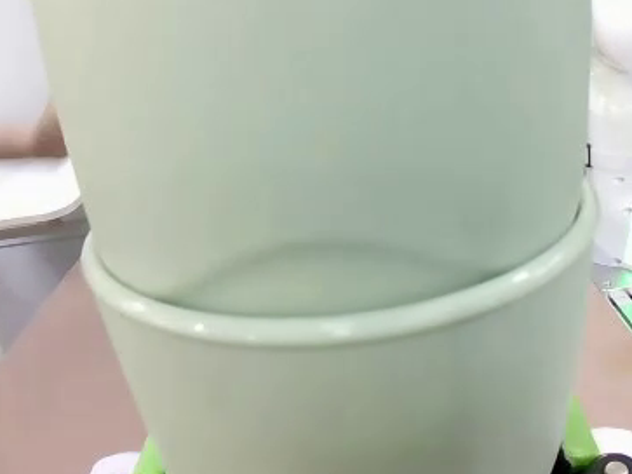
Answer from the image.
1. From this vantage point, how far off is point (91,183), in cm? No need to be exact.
Around 7 centimetres
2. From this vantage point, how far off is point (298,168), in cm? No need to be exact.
Around 6 centimetres
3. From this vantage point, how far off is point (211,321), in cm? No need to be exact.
Around 7 centimetres
